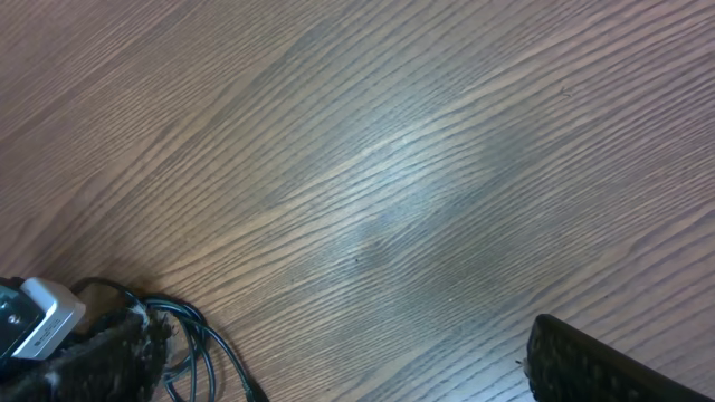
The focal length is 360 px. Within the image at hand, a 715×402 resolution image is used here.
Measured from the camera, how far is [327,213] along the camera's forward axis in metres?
0.312

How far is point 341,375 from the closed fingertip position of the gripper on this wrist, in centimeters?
23.8

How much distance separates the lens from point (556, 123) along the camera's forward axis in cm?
28.2

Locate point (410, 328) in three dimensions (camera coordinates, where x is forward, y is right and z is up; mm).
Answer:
(295, 46, -106)

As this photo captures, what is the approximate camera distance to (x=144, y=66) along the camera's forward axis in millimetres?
352

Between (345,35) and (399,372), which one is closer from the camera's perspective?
(399,372)

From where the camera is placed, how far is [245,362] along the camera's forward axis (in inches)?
12.60

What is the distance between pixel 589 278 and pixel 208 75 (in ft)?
1.204

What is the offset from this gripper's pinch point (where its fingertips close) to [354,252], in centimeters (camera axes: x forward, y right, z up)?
(21.1, 0.1, -1.0)

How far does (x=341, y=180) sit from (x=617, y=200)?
0.214 meters

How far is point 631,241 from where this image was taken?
0.881ft

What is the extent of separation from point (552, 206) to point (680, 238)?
0.090 metres

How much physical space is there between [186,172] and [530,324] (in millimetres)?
323

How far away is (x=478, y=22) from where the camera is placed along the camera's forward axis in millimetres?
296

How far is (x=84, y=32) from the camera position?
14.44 inches

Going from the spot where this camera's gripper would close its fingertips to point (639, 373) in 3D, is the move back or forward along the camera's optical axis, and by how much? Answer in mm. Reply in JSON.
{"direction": "back", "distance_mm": 31}

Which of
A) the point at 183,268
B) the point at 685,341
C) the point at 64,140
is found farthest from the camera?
the point at 64,140

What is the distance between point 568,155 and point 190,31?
1.156ft

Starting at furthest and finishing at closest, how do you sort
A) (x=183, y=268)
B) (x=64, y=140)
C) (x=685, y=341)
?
(x=64, y=140)
(x=183, y=268)
(x=685, y=341)

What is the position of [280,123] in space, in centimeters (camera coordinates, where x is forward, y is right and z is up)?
(32.3, -6.5, 6.8)

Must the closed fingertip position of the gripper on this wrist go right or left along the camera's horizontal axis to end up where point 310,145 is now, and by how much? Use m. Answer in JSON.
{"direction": "left", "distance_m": 0.038}

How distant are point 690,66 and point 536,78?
0.107m

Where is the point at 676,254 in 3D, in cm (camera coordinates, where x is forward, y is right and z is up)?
(26.3, 23.6, -4.0)

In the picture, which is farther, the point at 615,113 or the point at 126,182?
the point at 126,182

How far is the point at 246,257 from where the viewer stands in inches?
12.74

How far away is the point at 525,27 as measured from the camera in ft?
0.948
